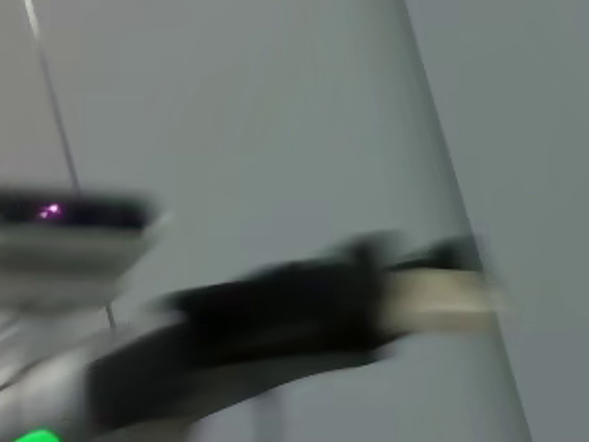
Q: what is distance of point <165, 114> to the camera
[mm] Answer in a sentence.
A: Point <165, 114> lies at roughly 923 mm from the camera.
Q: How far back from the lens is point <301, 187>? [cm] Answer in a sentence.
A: The distance between the lens and point <301, 187> is 93.5 cm.
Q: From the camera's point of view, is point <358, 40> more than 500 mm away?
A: Yep
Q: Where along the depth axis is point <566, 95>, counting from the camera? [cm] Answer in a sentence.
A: From where the picture was taken, point <566, 95> is about 74.8 cm away.
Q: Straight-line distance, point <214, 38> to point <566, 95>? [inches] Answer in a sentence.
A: The real-world distance between point <214, 38> and point <566, 95> is approximately 12.1 in.
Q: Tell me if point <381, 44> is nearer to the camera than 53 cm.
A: Nope
